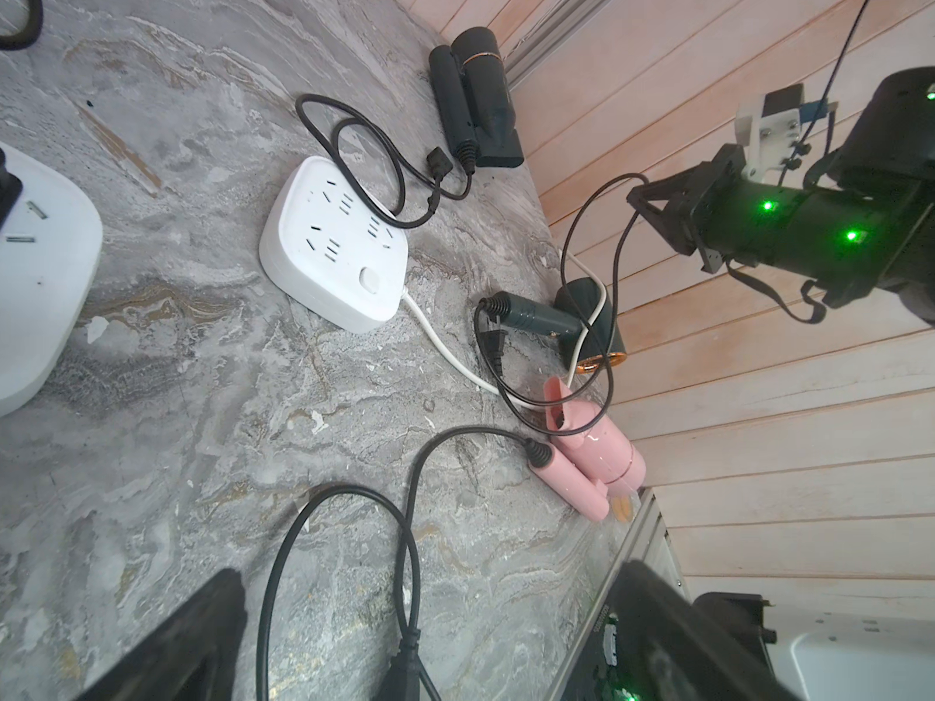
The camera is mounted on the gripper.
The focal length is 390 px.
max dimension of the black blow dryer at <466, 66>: 0.161 m.
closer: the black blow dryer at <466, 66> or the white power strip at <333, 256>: The white power strip.
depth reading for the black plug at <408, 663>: 0.222 m.
